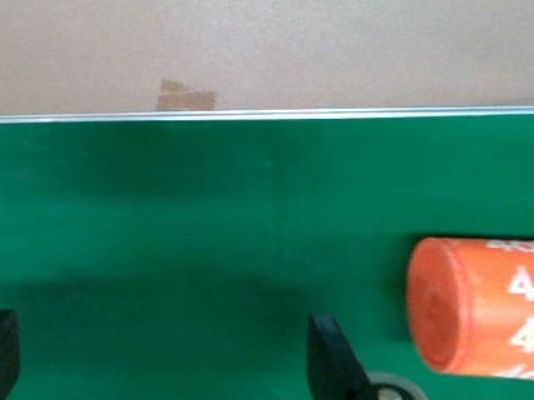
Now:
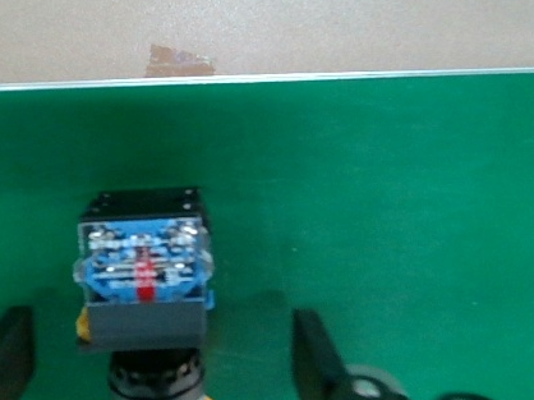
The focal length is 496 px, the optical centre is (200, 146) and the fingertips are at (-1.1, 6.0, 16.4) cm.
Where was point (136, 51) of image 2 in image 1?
[149, 85]
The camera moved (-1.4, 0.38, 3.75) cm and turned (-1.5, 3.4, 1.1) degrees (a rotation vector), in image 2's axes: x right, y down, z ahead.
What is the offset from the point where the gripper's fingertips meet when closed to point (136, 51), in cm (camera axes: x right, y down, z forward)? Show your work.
Match in image 1: (149, 85)
Lens distortion: small
Without the rotation = (149, 85) rotated by (1.5, -3.4, -1.1) degrees = (117, 73)
Disparity in y = 73 - 51 = 22 px
Pixels from centre = 73 - 146 = -73 px
Depth = (focal length * move down - pixels from centre * move ahead) / disparity = (496 * 0.38 - (-73) * 3.75) / 22 = (188.48 - (-273.75)) / 22 = 462.23 / 22 = 21.0 cm
Right of the camera = (x - centre x) * depth / focal length = (136 - 200) * 21.0 / 496 = -2.7 cm
Down from the camera = (y - centre y) * depth / focal length = (51 - 146) * 21.0 / 496 = -4.0 cm
Offset = (right, down, depth) - fingertips = (-2.7, -4.0, 21.0) - (-1.1, 6.0, 16.4) = (-1.6, -10.0, 4.6) cm
Between the fingers? no
